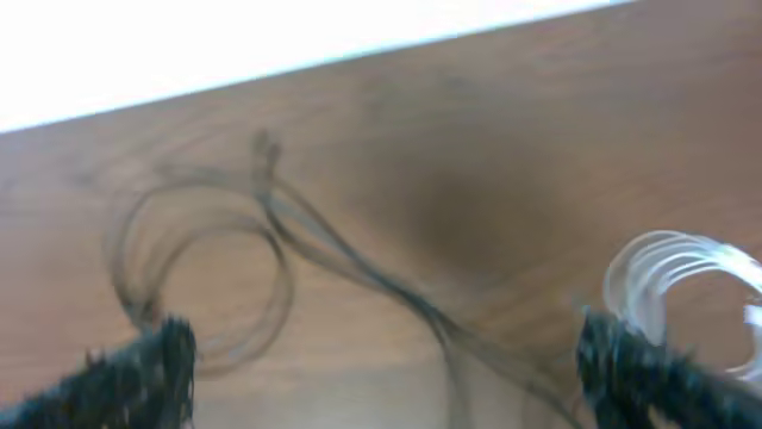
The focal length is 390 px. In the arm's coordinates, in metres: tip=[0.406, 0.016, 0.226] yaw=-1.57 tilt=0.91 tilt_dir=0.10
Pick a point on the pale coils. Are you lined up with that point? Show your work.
Pale coils: pixel (673, 268)
Spot straight below the gripper: (414, 393)
Gap right in the image ≈ 0.214 m
Gap up in the image ≈ 0.092 m
Image right, in the arm's axes = (cos(yaw), sin(yaw)) = (cos(-1.57), sin(-1.57)) = (0.001, -1.000)
Image up, in the arm's axes = (-sin(yaw), cos(yaw)) = (1.000, 0.001)
Move = gap right × image right + gap up × image up = 0.214 × (0.001, -1.000) + 0.092 × (1.000, 0.001) = (0.092, -0.214) m
Goal = tip + move = (0.406, 0.016) + (0.092, -0.214) = (0.498, -0.198) m
Length of the move = √(0.092² + (-0.214)²) = 0.233 m
Lined up (within 0.02 m)? 0.233 ≥ 0.02, so no
